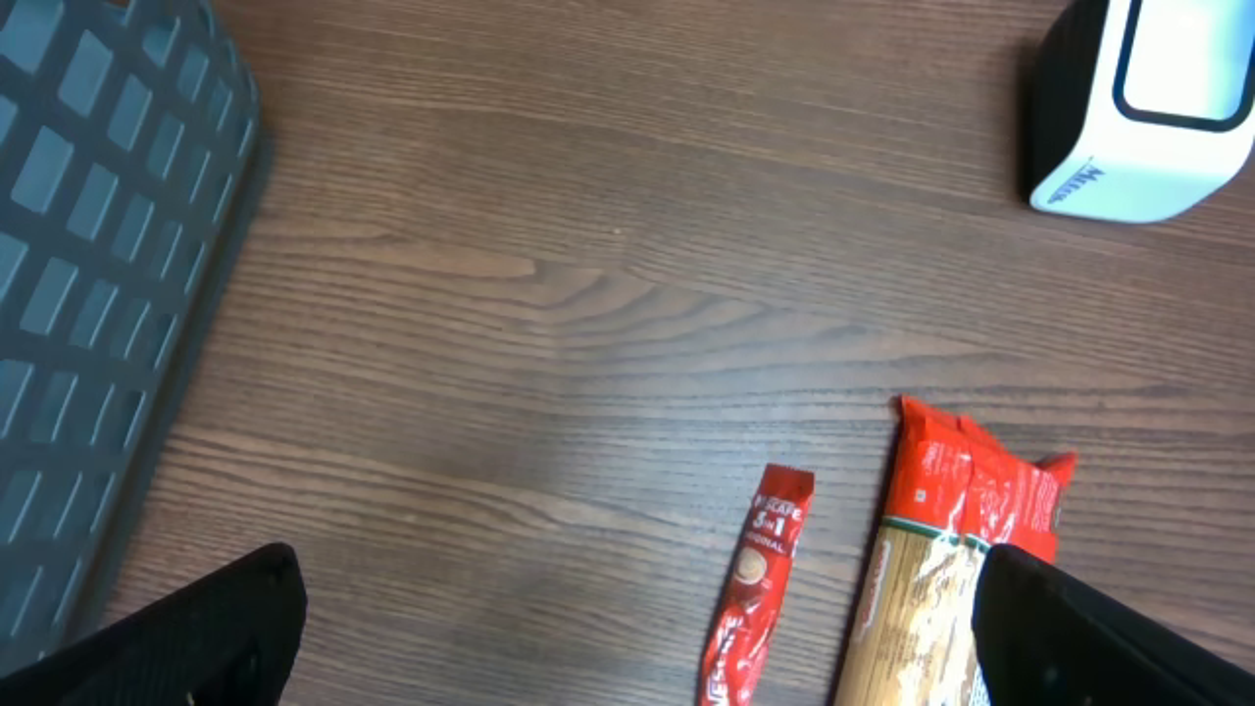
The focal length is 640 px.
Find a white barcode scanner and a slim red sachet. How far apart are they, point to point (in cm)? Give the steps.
White barcode scanner: at (1144, 87), depth ≈ 32.0 cm
Slim red sachet: at (734, 659), depth ≈ 30.5 cm
Difference in the image plane ≈ 35.2 cm
Depth difference = 32.0 - 30.5 = 1.5 cm
Total distance = sqrt(difference in the image plane^2 + depth difference^2) = sqrt(35.2^2 + 1.5^2) = 35.2 cm
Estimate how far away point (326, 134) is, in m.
0.364
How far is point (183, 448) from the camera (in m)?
0.322
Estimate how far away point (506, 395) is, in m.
0.337
